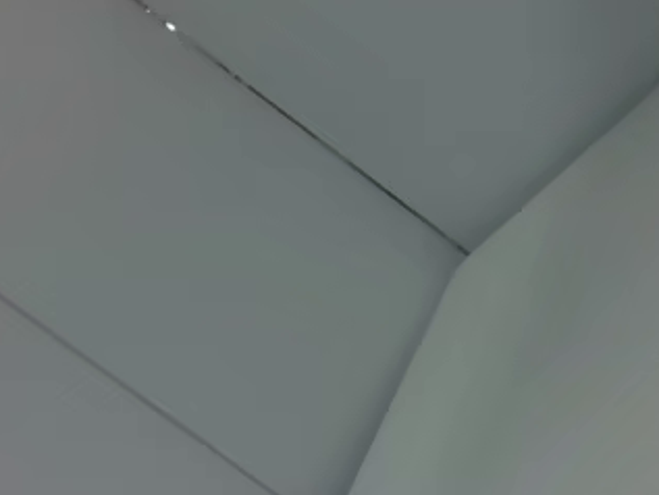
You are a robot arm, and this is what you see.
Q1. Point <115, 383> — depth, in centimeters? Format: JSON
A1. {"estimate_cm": 113.9}

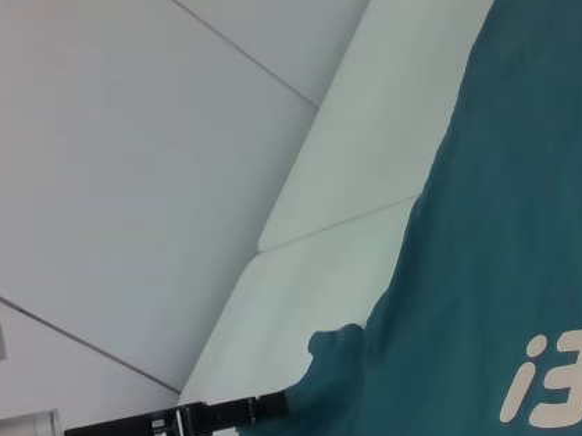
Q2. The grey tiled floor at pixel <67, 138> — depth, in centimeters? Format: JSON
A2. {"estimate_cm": 91.2}

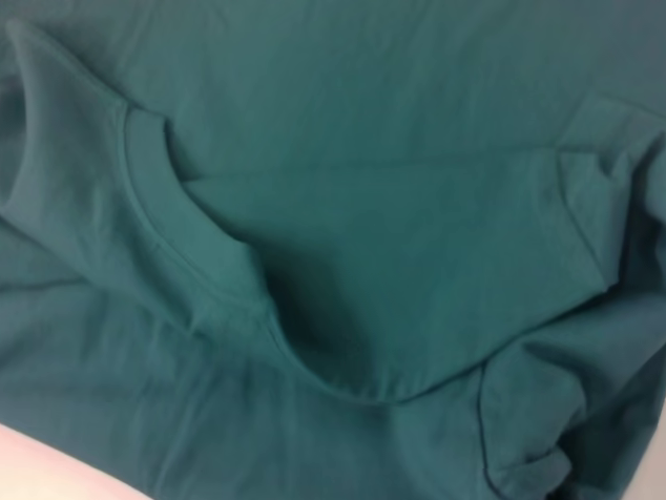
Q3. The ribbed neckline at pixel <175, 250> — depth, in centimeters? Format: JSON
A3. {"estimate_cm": 34.2}

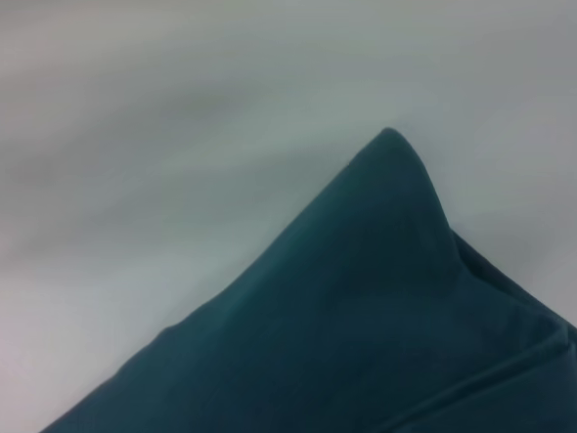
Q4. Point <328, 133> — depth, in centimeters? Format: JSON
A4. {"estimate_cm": 34.5}

